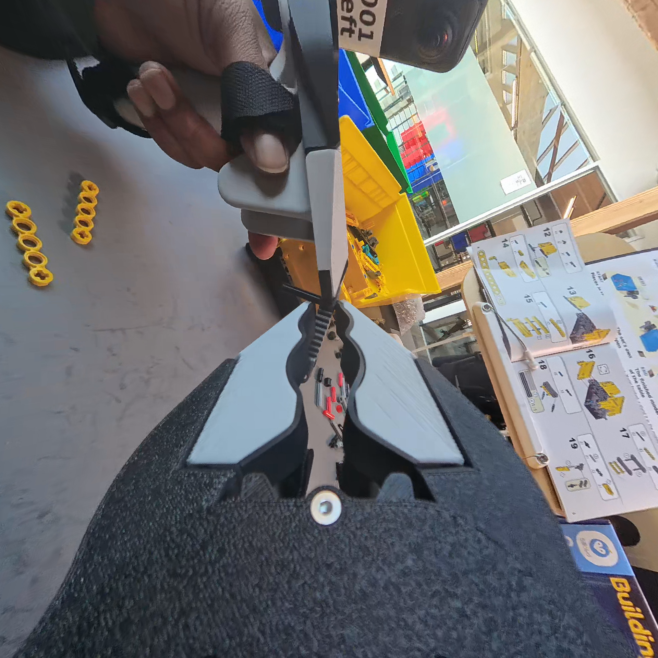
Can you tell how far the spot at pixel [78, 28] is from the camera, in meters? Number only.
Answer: 0.128
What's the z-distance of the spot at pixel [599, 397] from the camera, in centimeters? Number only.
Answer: 33.9
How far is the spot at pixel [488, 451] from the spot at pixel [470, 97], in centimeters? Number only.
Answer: 555.5
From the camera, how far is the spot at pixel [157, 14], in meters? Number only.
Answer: 0.121
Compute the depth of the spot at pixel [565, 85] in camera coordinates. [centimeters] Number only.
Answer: 331.4
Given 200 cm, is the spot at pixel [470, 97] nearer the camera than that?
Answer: no
